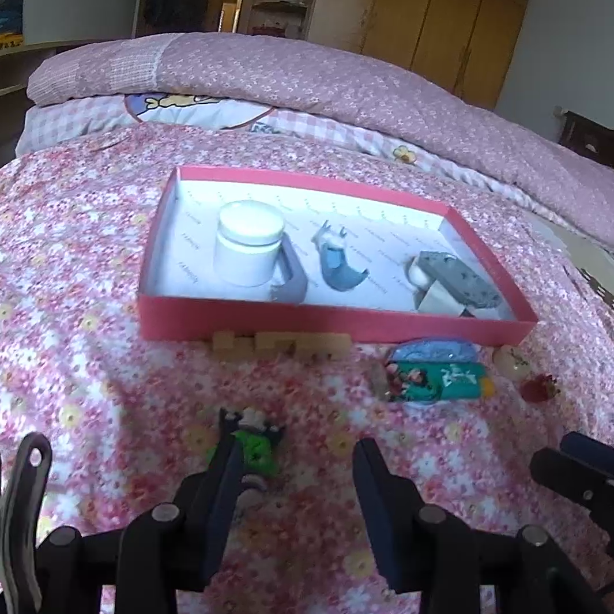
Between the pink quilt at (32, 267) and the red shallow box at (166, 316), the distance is 14 cm.
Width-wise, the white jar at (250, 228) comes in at 4 cm.
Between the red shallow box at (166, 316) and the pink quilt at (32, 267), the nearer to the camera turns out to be the red shallow box.
